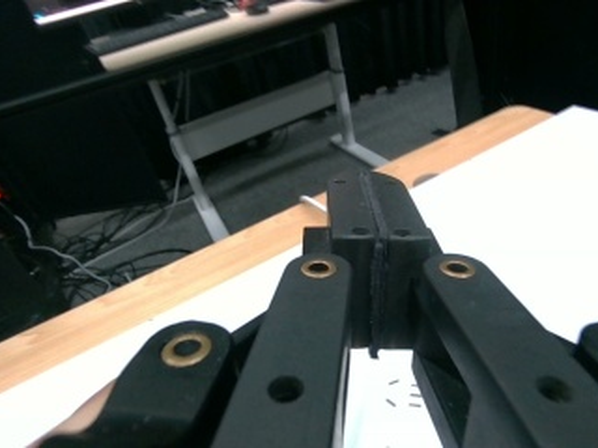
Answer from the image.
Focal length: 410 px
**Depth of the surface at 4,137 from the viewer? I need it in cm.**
I'd say 183.9cm.

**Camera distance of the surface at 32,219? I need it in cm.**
194.8cm from the camera.

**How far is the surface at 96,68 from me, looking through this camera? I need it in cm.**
I'd say 129.6cm.

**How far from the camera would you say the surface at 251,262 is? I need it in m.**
About 0.450m from the camera.

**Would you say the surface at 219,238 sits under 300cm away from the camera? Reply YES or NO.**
YES

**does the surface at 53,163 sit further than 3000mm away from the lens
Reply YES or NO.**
NO

